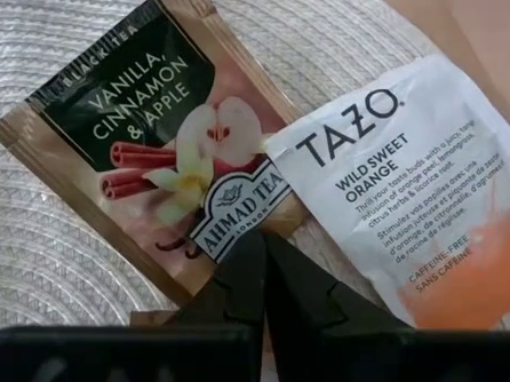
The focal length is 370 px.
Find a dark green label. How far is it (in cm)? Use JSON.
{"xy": [124, 94], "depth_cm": 8.6}
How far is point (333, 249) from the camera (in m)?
0.09
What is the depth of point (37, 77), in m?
0.10
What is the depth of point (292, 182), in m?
0.09
